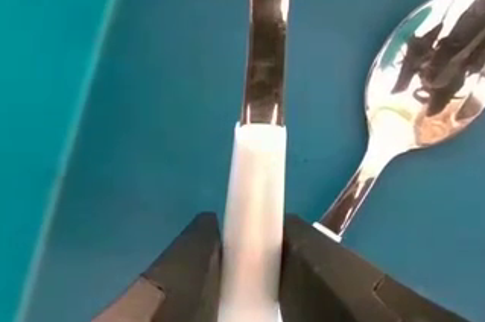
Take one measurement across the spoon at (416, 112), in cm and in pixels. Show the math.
Real size ≈ 2.5 cm
Endpoints: (371, 67), (443, 139)
Apparent size = √((443 - 371)² + (139 - 67)²) = 102 px
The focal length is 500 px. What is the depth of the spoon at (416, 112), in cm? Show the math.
Distance = focal length · real size / apparent size = 500 · 2.5 / 102 = 12.3 cm
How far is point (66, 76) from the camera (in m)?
0.131
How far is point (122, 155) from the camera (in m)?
0.145
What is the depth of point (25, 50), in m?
0.112
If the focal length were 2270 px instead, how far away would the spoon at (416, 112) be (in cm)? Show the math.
Distance = focal length · real size / apparent size = 2270 · 2.5 / 102 = 55.6 cm
